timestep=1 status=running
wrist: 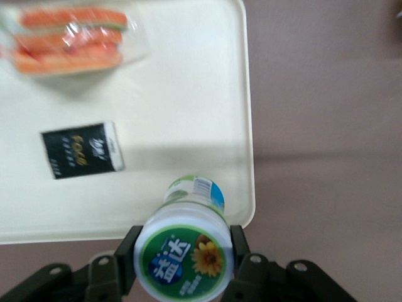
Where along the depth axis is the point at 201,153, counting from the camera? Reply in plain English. Depth: 0.275 m.
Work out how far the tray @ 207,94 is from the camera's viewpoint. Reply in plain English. The depth is 0.261 m.
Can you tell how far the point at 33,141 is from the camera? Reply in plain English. Looks like 0.283 m.
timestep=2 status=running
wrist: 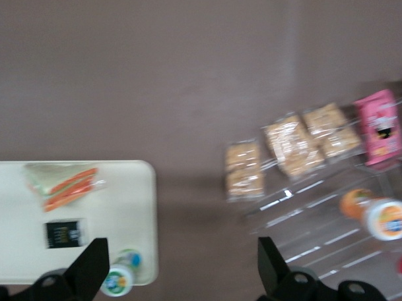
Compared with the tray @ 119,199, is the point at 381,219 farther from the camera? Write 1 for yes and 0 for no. 0
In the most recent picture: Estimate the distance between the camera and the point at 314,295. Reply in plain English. About 0.088 m from the camera.
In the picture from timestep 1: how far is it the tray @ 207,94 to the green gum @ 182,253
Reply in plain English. Estimated: 0.181 m.
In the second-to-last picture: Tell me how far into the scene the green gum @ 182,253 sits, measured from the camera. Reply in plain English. Somewhere near 0.120 m.
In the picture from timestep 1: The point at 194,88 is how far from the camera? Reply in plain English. Its depth is about 0.261 m.
